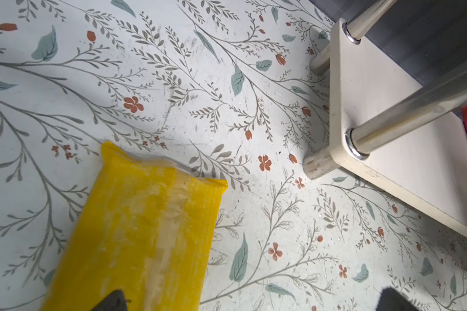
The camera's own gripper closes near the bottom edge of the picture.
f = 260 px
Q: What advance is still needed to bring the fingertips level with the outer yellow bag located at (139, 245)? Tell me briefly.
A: 5.0 centimeters.
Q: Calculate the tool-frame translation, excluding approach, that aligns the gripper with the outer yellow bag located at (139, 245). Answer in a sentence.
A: Go 6.4 centimeters to the left and 2.1 centimeters down.
